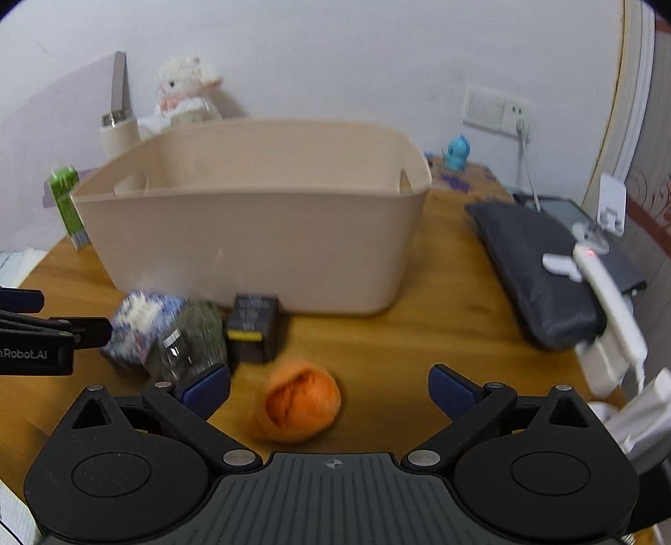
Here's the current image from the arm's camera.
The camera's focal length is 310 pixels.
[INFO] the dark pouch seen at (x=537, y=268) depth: 25.4 centimetres.
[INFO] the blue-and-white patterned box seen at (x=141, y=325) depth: 21.4 centimetres.
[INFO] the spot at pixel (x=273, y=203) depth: 17.4 centimetres.
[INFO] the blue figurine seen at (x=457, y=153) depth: 53.1 centimetres.
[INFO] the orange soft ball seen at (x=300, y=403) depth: 18.1 centimetres.
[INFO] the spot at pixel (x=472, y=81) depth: 48.9 centimetres.
